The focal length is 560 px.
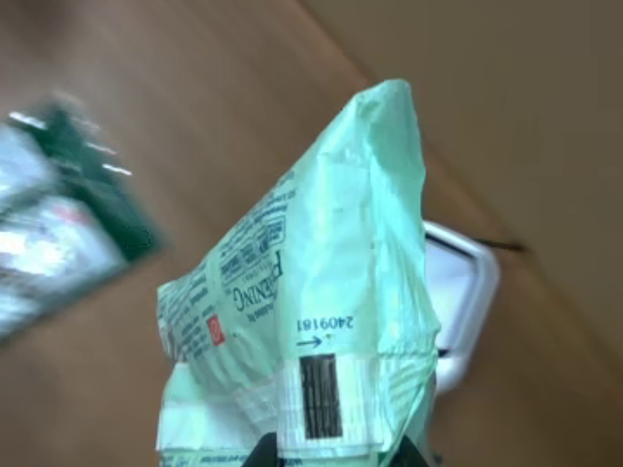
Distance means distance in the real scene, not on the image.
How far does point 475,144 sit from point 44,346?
0.40 meters

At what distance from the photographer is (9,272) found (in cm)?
40.2

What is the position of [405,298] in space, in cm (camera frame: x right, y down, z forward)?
(1.5, 1.0, 8.5)

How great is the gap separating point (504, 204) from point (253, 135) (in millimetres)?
252

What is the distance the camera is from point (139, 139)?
470 mm

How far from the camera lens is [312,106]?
531 millimetres

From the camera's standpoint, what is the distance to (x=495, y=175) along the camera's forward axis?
1.755 ft

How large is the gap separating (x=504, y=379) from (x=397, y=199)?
0.46 m

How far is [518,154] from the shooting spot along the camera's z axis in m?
0.50

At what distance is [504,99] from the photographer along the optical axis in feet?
1.57

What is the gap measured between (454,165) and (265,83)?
200mm

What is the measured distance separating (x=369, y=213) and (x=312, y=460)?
0.115 ft

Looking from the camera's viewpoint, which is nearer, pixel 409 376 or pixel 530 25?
pixel 409 376

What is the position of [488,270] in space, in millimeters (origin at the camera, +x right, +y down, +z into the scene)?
(136, 29, 423)

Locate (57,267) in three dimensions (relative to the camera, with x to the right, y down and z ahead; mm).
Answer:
(-181, 25, 410)

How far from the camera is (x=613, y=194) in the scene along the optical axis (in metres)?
0.45

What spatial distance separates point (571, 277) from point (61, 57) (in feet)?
1.64

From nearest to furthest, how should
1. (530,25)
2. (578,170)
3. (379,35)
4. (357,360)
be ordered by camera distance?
(357,360), (530,25), (578,170), (379,35)

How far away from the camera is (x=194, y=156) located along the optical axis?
47.9 centimetres

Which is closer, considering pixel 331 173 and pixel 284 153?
pixel 331 173

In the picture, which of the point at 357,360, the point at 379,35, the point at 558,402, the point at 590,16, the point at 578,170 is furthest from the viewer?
the point at 379,35

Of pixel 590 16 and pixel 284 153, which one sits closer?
pixel 590 16

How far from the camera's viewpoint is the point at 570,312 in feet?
1.77
